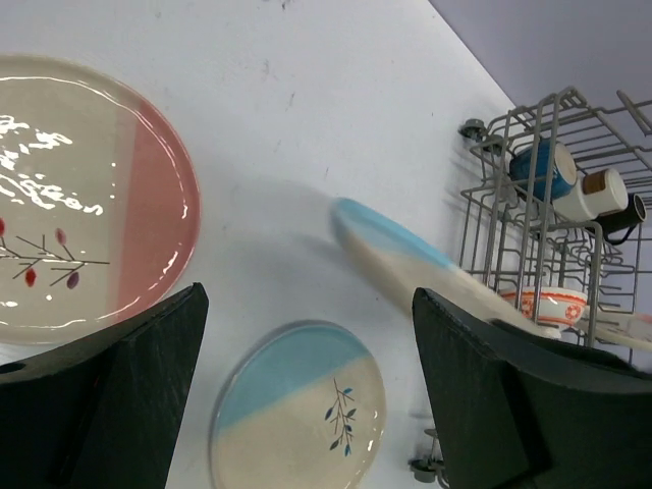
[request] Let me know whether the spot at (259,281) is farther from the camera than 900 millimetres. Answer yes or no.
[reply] no
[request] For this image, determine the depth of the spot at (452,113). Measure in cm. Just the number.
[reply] 57.6
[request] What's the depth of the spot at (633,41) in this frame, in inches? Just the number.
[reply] 20.2
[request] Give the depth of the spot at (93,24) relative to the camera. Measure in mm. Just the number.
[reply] 316
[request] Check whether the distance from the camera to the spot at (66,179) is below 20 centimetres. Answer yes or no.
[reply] no
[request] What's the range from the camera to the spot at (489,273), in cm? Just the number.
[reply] 58.5
